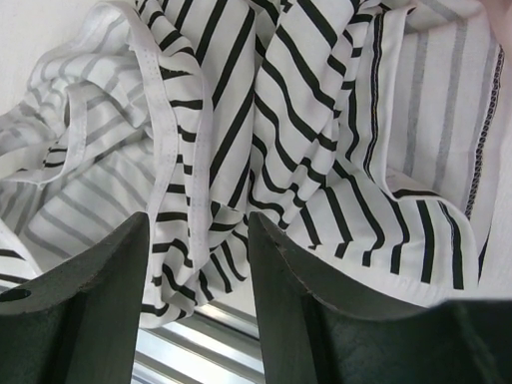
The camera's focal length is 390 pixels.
* **end effector lateral offset to the striped fabric at (325, 106):** 64 mm right
* **the striped fabric at (325, 106) approach-axis distance ahead of gripper:** 70 mm
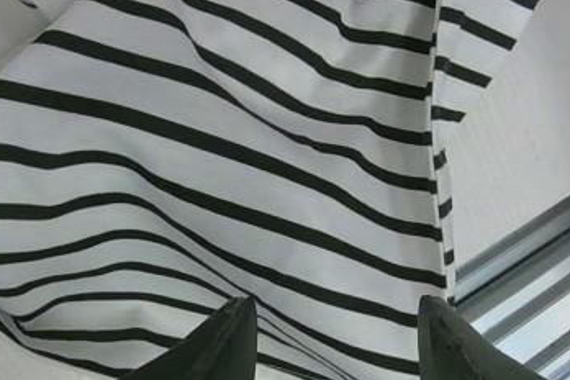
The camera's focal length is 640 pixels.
* **end effector lateral offset to the striped fabric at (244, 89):** 34 mm left
* **the striped fabric approach-axis distance ahead of gripper:** 112 mm
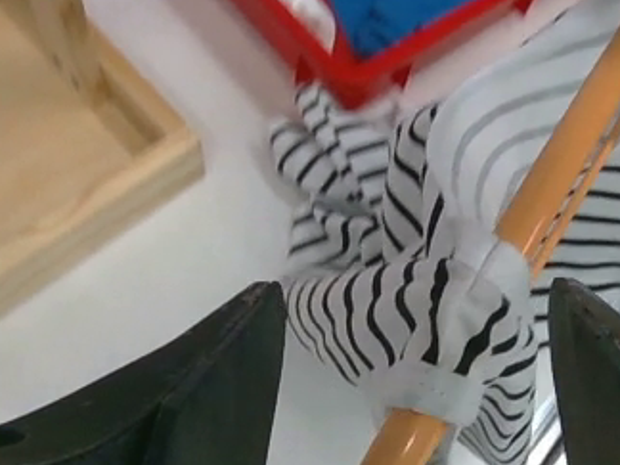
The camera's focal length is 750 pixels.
* **end effector lateral offset to the striped cloth at (406, 295):** 2 mm left
* **the striped cloth at (406, 295) approach-axis distance ahead of gripper:** 20 mm
